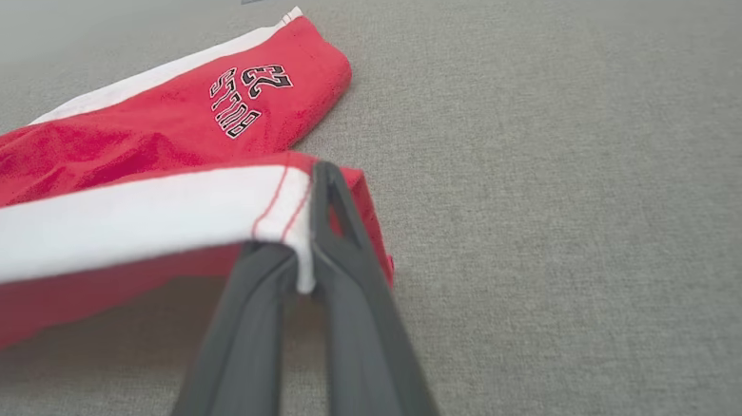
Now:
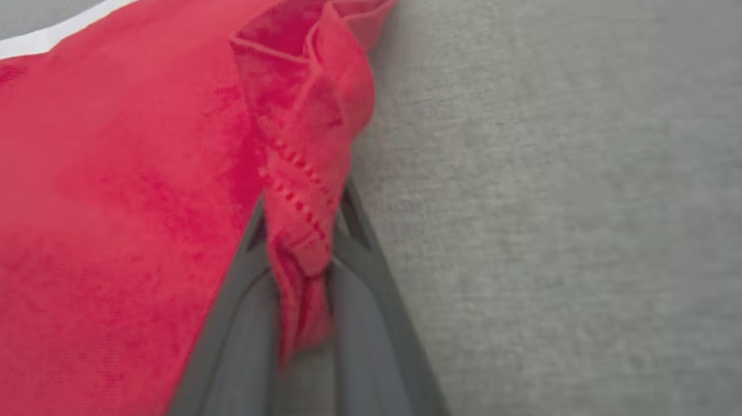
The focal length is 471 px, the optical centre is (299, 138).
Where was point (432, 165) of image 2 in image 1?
[433, 228]
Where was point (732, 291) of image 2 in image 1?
[555, 298]
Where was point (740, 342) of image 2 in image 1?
[554, 319]
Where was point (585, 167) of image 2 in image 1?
[505, 237]
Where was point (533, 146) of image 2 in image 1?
[482, 223]
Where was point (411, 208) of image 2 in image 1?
[421, 249]
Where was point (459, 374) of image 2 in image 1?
[438, 325]
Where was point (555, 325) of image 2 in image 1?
[480, 307]
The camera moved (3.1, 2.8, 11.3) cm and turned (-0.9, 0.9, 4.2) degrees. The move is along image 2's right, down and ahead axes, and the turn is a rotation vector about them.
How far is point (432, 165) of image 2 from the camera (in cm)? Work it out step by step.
Same point in image 1: (433, 228)
Lens distortion: small
With the camera's turn undone = (433, 228) rotated by (0.9, -0.9, -4.2) degrees = (431, 210)
Disparity in y = 210 - 165 = 45 px
Pixels from centre = 210 - 138 = 72 px
Depth = (focal length · move down - pixels from centre · move ahead) / disparity = (471 · 2.8 - 72 · 11.3) / 45 = (1318.8 - 813.6) / 45 = 505.2 / 45 = 11.2 cm
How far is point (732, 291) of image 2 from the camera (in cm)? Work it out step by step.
Same point in image 1: (555, 298)
Lens distortion: too large to triangulate
Estimated depth ≈ 7.7 cm
